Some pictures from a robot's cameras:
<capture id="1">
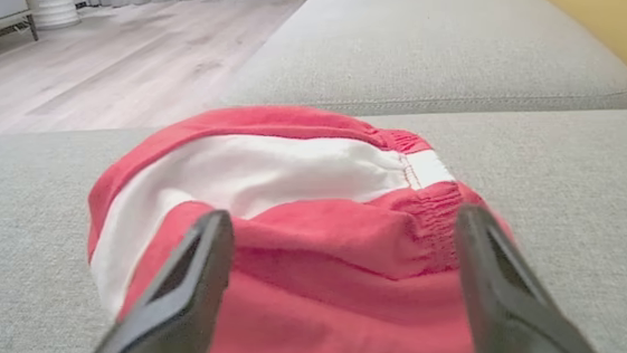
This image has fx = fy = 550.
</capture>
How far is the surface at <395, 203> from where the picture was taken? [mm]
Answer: 206
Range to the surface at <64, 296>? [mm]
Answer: 285
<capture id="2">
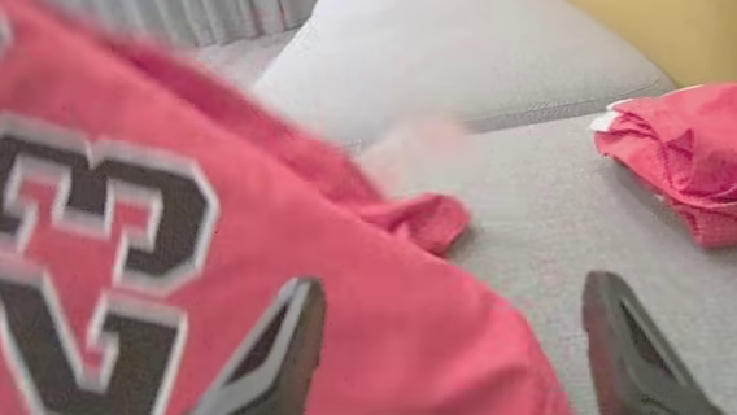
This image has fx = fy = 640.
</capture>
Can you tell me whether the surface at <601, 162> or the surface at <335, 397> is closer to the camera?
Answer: surface at <335, 397>
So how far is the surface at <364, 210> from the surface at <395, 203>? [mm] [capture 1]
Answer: 15
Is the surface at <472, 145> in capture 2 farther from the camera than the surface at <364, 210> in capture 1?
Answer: Yes
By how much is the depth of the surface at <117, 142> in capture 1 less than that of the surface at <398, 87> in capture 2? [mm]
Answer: 243
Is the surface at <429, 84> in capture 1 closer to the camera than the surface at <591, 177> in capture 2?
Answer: No
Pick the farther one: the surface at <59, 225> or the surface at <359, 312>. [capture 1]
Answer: surface at <59, 225>
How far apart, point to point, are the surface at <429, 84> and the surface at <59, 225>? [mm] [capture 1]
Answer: 453
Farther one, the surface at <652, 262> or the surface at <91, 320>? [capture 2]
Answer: surface at <652, 262>
